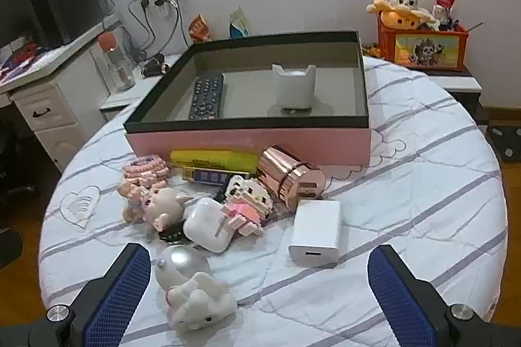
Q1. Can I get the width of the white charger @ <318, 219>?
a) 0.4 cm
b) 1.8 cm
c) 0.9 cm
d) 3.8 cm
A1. d)

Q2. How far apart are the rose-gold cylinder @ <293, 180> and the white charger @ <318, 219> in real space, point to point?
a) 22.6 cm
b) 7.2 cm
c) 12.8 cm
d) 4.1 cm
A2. d)

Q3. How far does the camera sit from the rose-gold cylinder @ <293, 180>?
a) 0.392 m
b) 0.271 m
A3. b)

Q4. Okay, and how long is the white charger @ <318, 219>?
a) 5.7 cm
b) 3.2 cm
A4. a)

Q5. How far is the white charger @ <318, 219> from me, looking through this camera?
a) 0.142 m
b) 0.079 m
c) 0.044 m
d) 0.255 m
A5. d)

